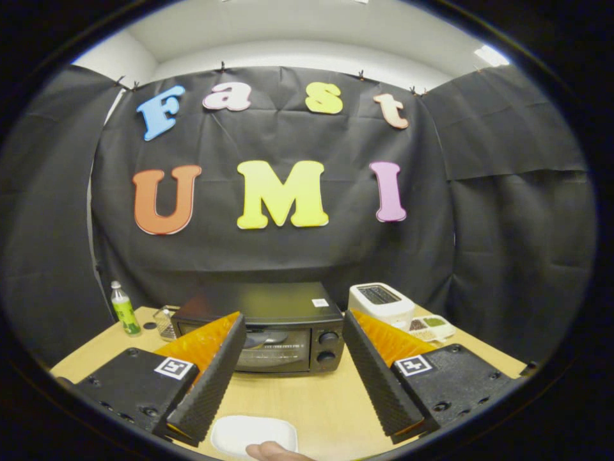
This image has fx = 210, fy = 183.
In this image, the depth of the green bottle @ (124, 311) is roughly 37.6 centimeters.
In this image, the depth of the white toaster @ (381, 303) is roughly 44.3 centimeters.
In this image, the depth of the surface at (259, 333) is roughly 31.5 centimeters.
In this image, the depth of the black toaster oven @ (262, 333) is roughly 31.6 centimeters.
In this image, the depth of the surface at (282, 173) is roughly 80.3 centimeters.
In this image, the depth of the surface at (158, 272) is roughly 64.0 centimeters.
